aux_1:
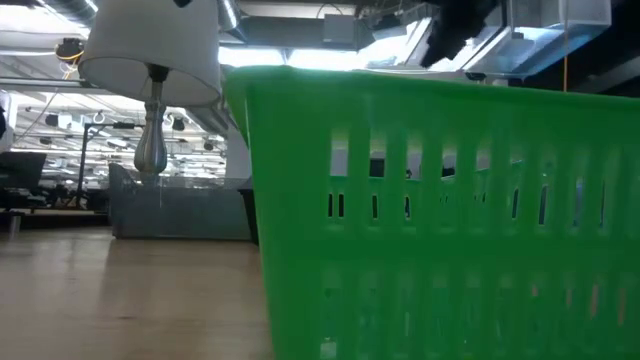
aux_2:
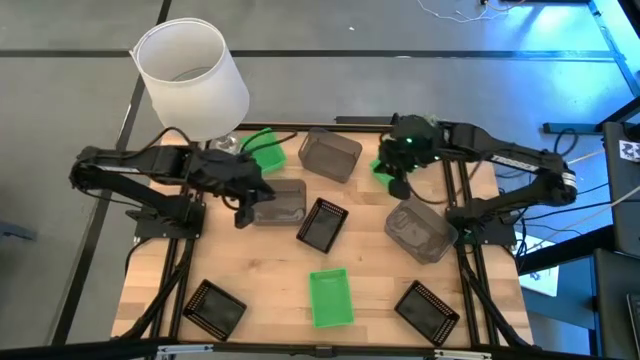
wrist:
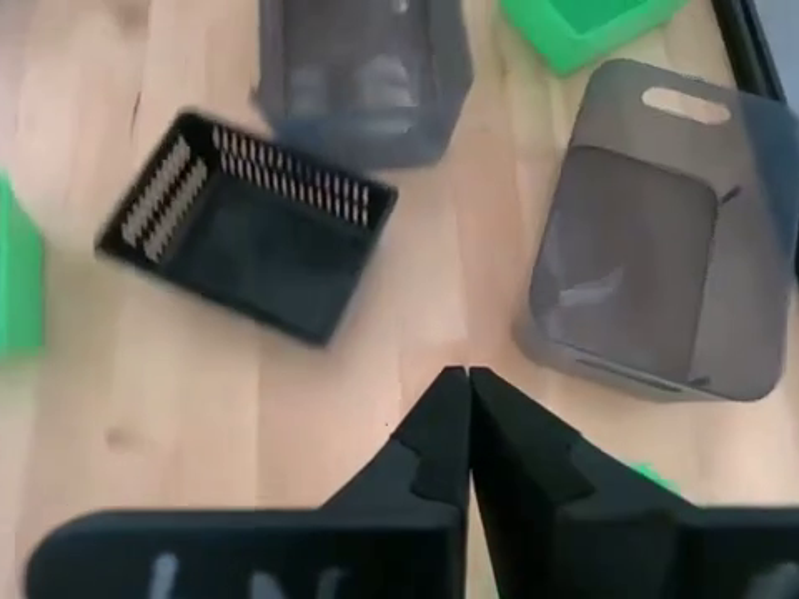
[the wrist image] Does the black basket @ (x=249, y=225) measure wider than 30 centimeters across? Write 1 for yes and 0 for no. 0
